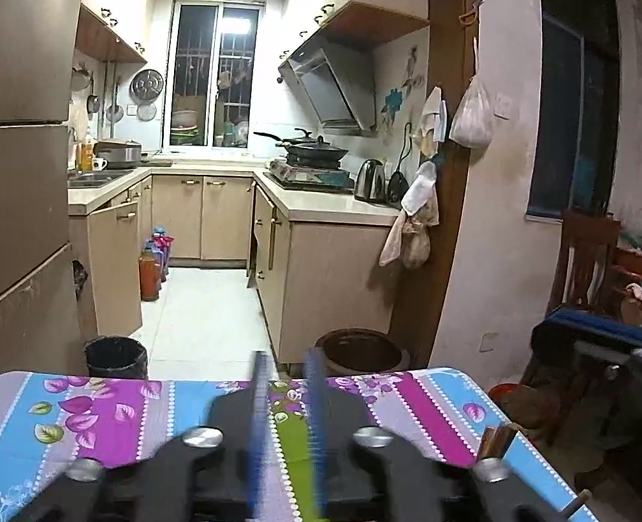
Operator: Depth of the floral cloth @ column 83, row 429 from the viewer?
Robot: The depth is 0.39 m.
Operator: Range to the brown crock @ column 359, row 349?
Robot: Looks like 1.68 m.
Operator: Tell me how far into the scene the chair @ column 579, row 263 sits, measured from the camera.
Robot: Maybe 1.62 m.
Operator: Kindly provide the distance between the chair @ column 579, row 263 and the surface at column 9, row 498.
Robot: About 2.11 m, straight-line.
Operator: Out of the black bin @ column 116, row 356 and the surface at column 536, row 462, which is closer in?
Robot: The surface at column 536, row 462 is nearer the lens.
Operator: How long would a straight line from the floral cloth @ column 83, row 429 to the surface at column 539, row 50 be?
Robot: My estimate is 1.85 m.
